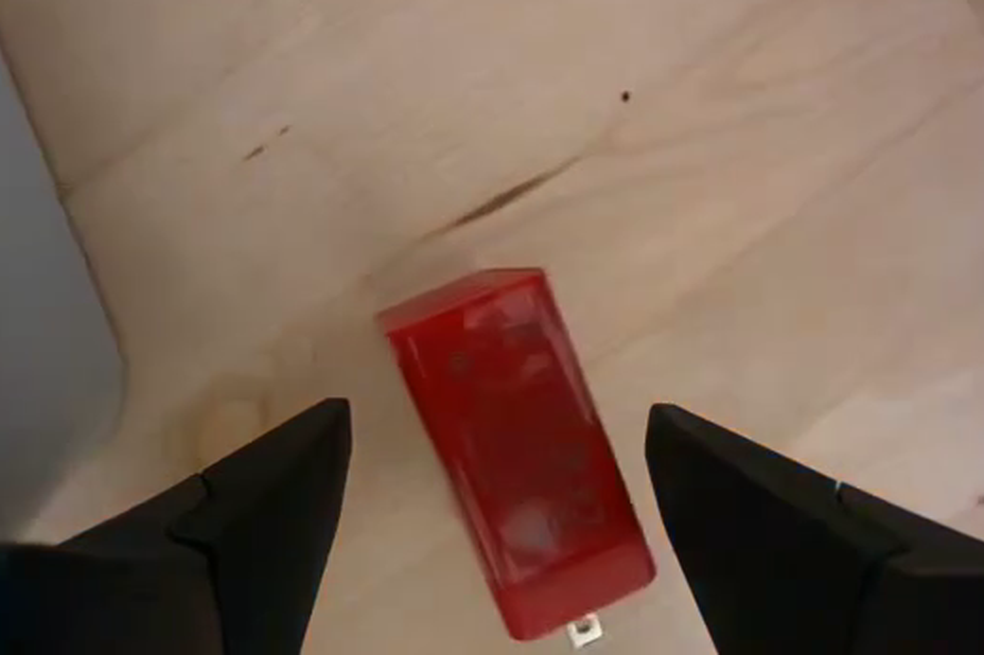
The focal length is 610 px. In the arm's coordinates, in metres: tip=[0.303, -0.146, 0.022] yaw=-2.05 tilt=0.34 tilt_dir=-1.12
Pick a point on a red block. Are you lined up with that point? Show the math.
Red block: at (513, 443)
Where the gripper would land: (495, 426)
Gap right in the picture ≈ -0.003 m
Gap up in the picture ≈ 0.001 m
Picture right, in the arm's axes = (cos(yaw), sin(yaw)) = (cos(-2.05), sin(-2.05)) = (-0.461, -0.887)
Picture up, in the arm's axes = (-sin(yaw), cos(yaw)) = (0.887, -0.461)
Move = gap right × picture right + gap up × picture up = -0.003 × (-0.461, -0.887) + 0.001 × (0.887, -0.461) = (0.002, 0.002) m
Goal = tip + move = (0.303, -0.146) + (0.002, 0.002) = (0.305, -0.144) m
Length of the move = √(0.002² + 0.002²) = 0.003 m
Lined up (within 0.02 m)? 0.003 < 0.02, so yes
